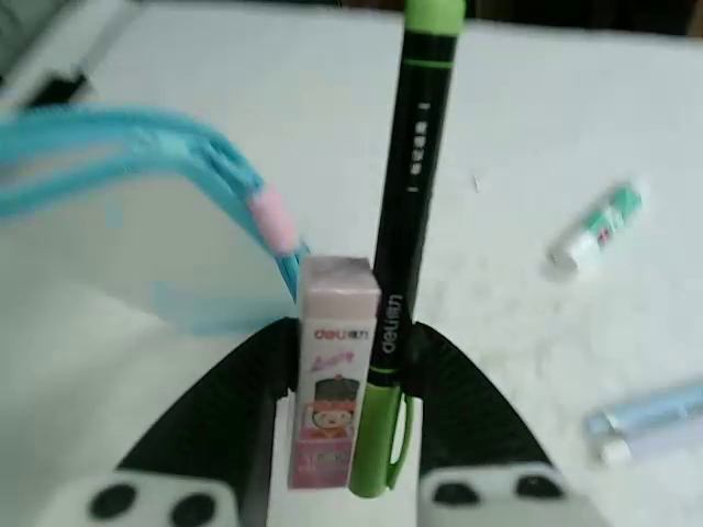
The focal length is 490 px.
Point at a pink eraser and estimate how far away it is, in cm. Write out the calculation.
Position in the image: (335, 373)
Endpoints: (299, 371), (366, 375)
Size in pixels = √((366 - 299)² + (375 - 371)²) = 67 px
Real size ≈ 1.7 cm
Distance from the camera = focal length × real size / size in pixels = 490 × 1.7 / 67 = 12.4 cm
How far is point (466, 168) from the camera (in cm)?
43.2
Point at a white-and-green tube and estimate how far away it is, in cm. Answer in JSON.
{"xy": [599, 224], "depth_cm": 37.0}
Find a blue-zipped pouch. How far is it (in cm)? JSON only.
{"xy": [132, 240], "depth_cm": 46.3}
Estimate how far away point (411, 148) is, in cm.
11.1
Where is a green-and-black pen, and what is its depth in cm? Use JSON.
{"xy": [412, 164], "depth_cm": 11.3}
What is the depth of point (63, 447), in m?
0.355
